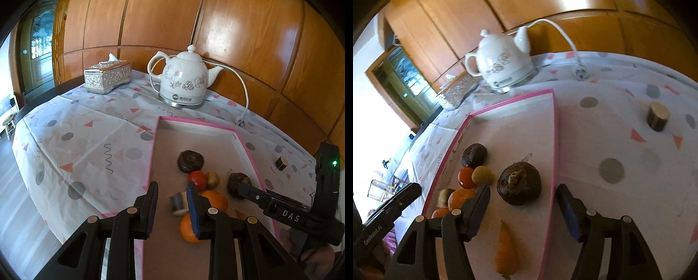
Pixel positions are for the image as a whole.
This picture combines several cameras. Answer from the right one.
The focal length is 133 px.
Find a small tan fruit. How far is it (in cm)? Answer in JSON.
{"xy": [482, 175], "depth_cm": 15.2}
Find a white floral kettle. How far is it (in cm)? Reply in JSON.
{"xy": [503, 62], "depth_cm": 27.3}
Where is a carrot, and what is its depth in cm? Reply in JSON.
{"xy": [505, 252], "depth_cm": 9.4}
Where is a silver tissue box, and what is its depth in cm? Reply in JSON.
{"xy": [456, 92], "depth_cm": 45.4}
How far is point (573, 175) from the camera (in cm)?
12.9
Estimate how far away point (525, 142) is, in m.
0.181
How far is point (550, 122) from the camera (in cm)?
18.3
